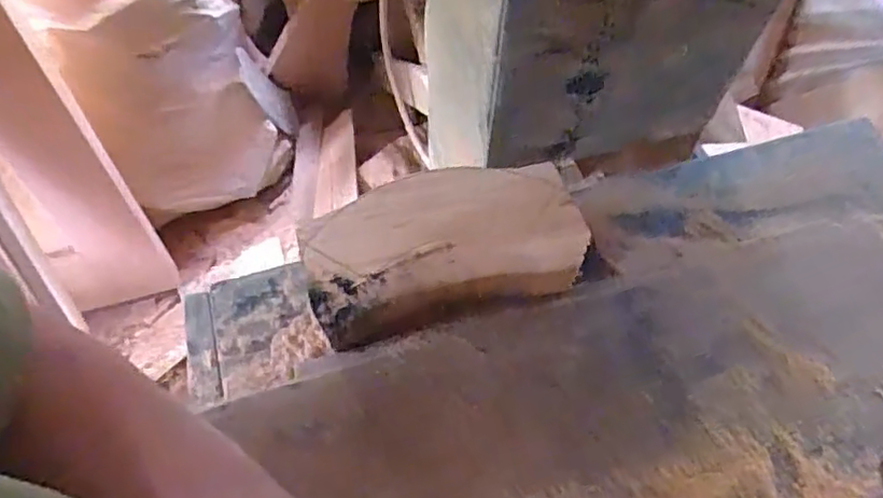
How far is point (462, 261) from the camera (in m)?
0.429
